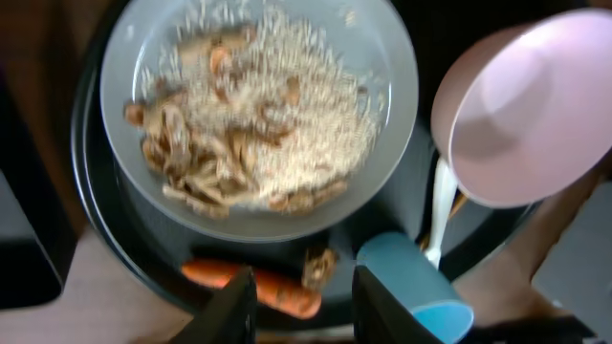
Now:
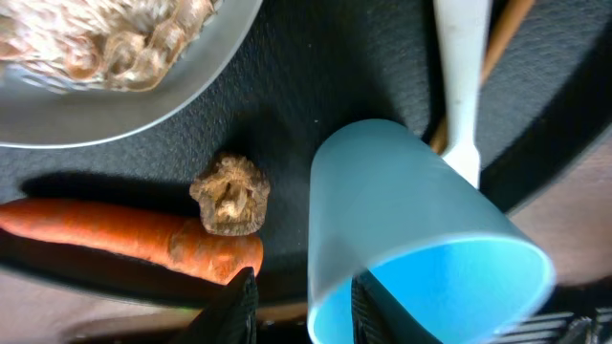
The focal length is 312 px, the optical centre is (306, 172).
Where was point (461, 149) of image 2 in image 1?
[434, 251]
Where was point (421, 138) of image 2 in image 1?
[415, 240]
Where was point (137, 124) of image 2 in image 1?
[293, 232]
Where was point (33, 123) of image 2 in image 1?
[241, 227]
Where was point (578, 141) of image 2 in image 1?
[486, 251]
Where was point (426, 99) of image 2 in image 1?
[420, 225]
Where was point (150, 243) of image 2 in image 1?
[268, 291]
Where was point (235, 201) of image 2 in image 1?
[320, 269]
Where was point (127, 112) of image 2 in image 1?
[288, 225]
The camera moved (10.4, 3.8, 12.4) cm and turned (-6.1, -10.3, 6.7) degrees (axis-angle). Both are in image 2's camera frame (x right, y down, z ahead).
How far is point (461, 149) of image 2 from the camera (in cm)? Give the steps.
In image 1: (434, 251)
Lens distortion: small
Without the rotation = (434, 251) rotated by (6.1, 10.3, -6.7) degrees = (510, 202)
Parallax in y = 202 − 149 = 53 px
Pixels from centre = 202 − 172 = 30 px
Depth = (focal length × move down − pixels from centre × move ahead) ÷ parallax = (312 × 3.8 − 30 × 12.4) ÷ 53 = (1185.6 − 372) ÷ 53 = 813.6 ÷ 53 = 15.4 cm
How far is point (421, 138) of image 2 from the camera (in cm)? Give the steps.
In image 1: (415, 240)
Lens distortion: small
Without the rotation = (415, 240) rotated by (6.1, 10.3, -6.7) degrees = (486, 193)
Parallax in x = 486 − 421 = 65 px
Pixels from centre = 486 − 306 = 180 px
Depth = (focal length × move right − pixels from centre × move ahead) ÷ parallax = (312 × 10.4 − 180 × 12.4) ÷ 65 = (3244.8 − 2232) ÷ 65 = 1012.8 ÷ 65 = 15.6 cm
